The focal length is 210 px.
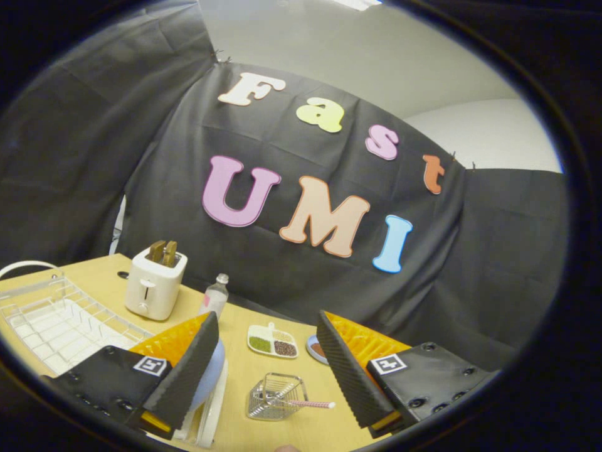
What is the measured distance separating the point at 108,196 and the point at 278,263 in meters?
0.791

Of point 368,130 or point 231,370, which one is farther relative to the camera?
point 368,130

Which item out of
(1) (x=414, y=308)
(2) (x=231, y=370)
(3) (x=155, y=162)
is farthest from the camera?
(1) (x=414, y=308)

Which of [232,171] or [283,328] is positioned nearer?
[283,328]

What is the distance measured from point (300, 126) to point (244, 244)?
650 mm

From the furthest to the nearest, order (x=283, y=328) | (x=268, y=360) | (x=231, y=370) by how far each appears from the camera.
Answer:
(x=283, y=328) > (x=268, y=360) > (x=231, y=370)

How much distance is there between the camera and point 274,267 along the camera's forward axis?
78.5 centimetres

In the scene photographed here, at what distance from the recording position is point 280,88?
0.841 meters

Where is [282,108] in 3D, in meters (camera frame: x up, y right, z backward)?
(0.645, -0.066, -0.833)

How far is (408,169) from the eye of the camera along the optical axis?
36.79 inches

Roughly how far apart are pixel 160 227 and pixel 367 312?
99.0 cm

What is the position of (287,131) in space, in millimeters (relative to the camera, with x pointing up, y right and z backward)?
(485, -47, -829)

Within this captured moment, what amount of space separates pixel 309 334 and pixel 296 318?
169mm

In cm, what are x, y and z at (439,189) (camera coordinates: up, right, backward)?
(24.2, 80.6, -97.0)

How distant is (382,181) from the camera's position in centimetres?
89.7

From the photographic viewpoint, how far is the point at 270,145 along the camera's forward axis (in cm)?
81.1

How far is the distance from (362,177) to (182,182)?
0.777 meters

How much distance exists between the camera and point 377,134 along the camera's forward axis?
0.918m

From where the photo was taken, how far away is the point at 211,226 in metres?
0.750

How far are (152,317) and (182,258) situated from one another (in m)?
0.222

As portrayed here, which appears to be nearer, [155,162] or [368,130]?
[155,162]

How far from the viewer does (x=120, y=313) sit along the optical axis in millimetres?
308

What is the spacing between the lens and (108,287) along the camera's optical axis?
37.1cm
